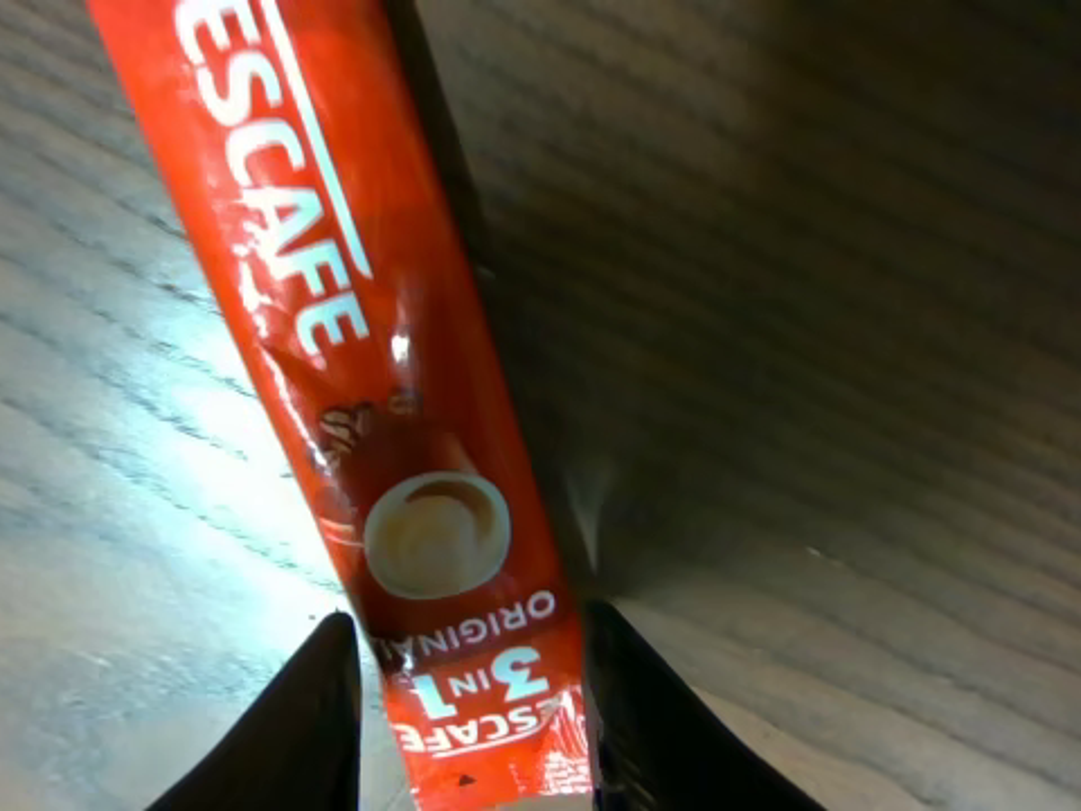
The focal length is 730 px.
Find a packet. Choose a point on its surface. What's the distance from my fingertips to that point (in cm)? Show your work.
Where the fingertips would meet: pixel (451, 670), depth ≈ 9.5 cm
Packet: pixel (262, 79), depth ≈ 7.3 cm
Forward = object depth − fingertip depth = 7.3 − 9.5 = -2.2 cm
Right of the fingertips ≈ -1.9 cm
Down from the fingertips ≈ -6.7 cm
Distance = √(forward² + right² + down²) = √((-2.2)² + (-1.9)² + (-6.7)²) = 7.3 cm
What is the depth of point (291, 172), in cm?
7.6
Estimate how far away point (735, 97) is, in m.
0.080
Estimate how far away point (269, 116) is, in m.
0.074
